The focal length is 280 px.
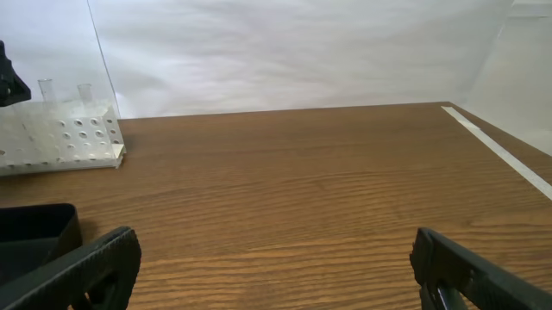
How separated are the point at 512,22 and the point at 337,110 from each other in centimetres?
41.7

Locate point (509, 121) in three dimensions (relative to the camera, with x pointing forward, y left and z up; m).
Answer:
(0.624, -0.521, 0.081)

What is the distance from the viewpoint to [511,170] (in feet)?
1.489

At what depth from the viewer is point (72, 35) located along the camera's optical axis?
19.61 inches

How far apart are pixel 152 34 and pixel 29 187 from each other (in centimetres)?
32.1

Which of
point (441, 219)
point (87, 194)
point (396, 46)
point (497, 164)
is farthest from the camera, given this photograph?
point (396, 46)

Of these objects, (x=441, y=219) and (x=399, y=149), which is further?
(x=399, y=149)

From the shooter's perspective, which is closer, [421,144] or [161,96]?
[421,144]

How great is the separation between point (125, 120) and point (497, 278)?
2.108 ft

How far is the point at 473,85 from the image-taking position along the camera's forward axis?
0.698 metres

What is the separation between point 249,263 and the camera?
11.57 inches

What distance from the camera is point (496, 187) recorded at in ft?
1.363

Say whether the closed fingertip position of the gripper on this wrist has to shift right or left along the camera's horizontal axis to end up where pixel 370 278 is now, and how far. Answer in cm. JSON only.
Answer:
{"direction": "right", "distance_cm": 9.4}

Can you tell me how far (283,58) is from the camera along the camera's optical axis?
1.914ft

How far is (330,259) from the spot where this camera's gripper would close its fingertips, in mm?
226

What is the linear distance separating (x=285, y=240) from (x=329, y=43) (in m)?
0.435

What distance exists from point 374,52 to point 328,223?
1.425 ft

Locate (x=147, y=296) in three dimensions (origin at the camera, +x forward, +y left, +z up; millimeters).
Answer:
(260, 120, -130)

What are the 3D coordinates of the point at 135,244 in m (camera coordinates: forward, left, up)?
(0.092, 0.046, -0.028)

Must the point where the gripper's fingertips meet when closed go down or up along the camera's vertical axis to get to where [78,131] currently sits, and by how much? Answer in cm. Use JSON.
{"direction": "up", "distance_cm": 6.7}

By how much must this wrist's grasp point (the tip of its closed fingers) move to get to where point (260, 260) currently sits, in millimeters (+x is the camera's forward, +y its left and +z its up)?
(200, 17, -80)

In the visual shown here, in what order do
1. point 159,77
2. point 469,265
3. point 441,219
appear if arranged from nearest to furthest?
point 469,265, point 441,219, point 159,77

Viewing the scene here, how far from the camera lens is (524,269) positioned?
0.294 meters

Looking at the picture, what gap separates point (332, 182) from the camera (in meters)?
0.415

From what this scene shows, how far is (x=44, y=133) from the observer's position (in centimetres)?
39.2

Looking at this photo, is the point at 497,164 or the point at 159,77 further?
the point at 159,77

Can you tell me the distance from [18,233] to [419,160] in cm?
55.6
